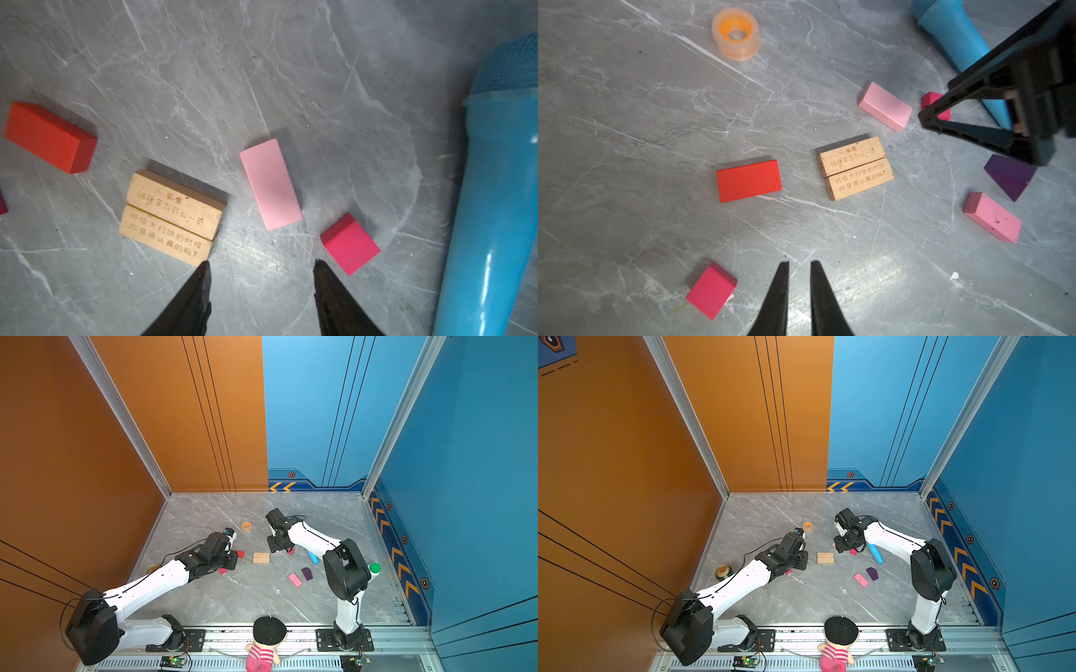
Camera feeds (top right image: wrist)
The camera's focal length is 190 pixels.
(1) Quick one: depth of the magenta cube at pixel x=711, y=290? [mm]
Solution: about 165 mm
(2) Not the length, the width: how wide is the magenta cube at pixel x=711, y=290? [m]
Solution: about 0.030 m
